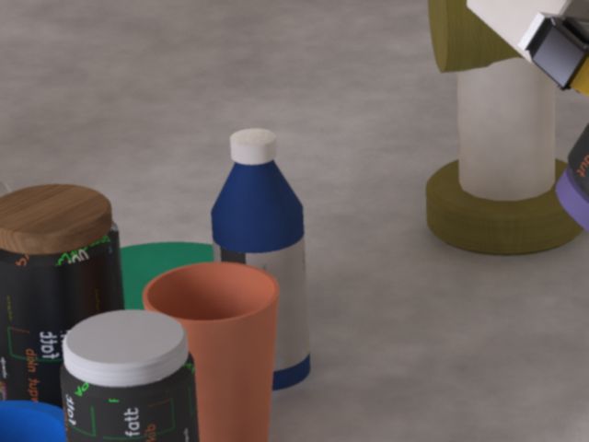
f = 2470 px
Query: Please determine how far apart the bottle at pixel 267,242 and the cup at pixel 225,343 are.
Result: The bottle at pixel 267,242 and the cup at pixel 225,343 sit about 0.12 metres from each other.
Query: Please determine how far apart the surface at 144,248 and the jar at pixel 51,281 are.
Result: The surface at 144,248 and the jar at pixel 51,281 sit about 0.29 metres from each other.
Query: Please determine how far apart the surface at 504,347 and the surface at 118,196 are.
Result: The surface at 504,347 and the surface at 118,196 sit about 0.40 metres from each other.
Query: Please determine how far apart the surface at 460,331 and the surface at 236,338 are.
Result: The surface at 460,331 and the surface at 236,338 sit about 0.26 metres from each other.
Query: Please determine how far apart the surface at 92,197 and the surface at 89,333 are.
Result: The surface at 92,197 and the surface at 89,333 sit about 0.18 metres from each other.
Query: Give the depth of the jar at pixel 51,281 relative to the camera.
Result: The scene depth at the jar at pixel 51,281 is 1.55 metres.
